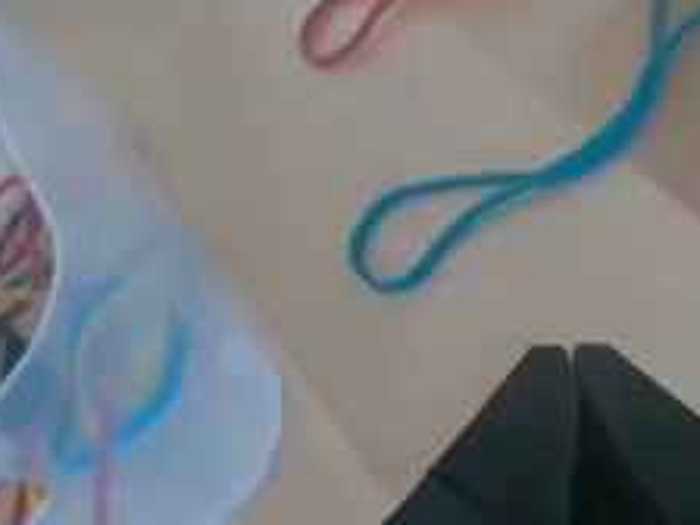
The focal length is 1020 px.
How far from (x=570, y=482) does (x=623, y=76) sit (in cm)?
18.8

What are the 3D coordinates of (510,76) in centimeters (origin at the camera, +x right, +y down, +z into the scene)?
(4.3, -4.9, 26.5)

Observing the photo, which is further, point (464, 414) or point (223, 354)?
point (223, 354)

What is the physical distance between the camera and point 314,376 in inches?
10.24

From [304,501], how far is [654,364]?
0.090 meters

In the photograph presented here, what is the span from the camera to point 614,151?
0.236 metres

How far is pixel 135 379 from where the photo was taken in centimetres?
29.2

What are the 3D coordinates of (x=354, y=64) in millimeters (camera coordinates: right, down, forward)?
(2, -59, 304)

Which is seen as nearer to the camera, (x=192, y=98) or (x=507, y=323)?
(x=507, y=323)

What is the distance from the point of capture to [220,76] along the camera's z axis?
0.340 m

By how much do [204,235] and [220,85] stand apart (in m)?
0.057

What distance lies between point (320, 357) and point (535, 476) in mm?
190

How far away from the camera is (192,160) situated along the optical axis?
32.8 centimetres

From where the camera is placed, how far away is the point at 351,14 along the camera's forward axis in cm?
31.5

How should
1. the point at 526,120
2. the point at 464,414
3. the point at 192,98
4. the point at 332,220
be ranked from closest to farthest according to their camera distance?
1. the point at 464,414
2. the point at 526,120
3. the point at 332,220
4. the point at 192,98

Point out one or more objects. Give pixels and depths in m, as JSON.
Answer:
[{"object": "bin", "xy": [154, 442], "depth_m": 0.282}]

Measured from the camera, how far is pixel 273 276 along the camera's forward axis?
0.284m

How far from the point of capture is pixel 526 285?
0.234 metres
